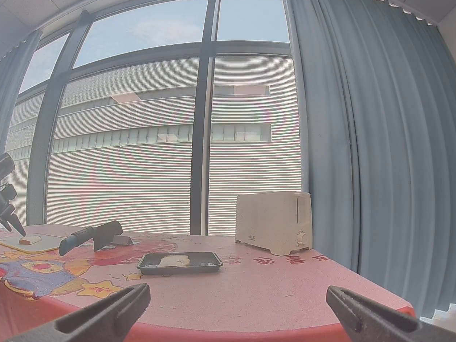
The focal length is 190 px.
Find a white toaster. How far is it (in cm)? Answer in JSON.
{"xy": [274, 221], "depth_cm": 47.3}
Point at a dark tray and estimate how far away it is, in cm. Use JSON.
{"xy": [209, 265], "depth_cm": 32.9}
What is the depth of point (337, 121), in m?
0.85
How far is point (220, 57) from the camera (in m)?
1.14
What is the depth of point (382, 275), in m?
0.88
